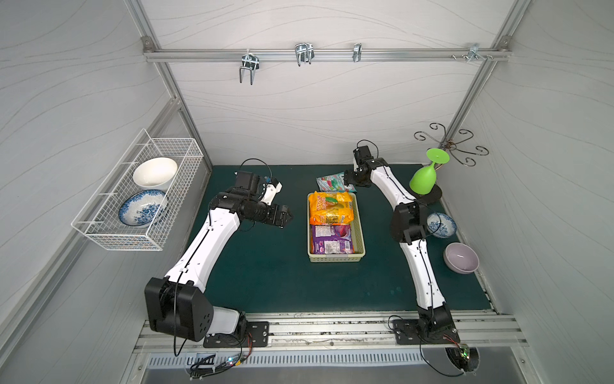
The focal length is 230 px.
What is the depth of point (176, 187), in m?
0.66
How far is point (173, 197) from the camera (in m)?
0.66
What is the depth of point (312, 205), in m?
0.95
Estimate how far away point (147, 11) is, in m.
0.76
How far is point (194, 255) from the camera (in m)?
0.46
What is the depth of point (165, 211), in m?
0.62
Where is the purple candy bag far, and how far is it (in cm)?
(326, 239), 89.4 cm
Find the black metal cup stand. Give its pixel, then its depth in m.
(449, 143), 0.872 m
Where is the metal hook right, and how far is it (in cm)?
(473, 52), 78.9 cm
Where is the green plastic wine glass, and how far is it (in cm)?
(422, 182), 89.0 cm
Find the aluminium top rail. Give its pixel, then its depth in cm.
(150, 54), 78.6 cm
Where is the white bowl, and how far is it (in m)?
(149, 171), 0.714 m
